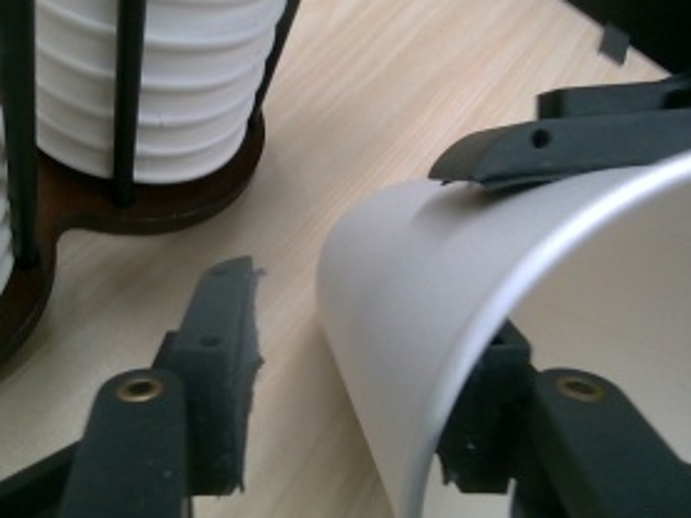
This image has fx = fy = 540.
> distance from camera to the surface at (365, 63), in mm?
About 290 millimeters
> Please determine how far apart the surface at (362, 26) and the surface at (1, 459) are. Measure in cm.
About 27.3 centimeters
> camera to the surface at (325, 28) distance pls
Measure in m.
About 0.292 meters
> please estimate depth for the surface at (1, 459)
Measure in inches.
About 5.3 inches
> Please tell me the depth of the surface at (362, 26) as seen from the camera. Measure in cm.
About 30.6 centimeters
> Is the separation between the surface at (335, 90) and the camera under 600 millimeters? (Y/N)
Y
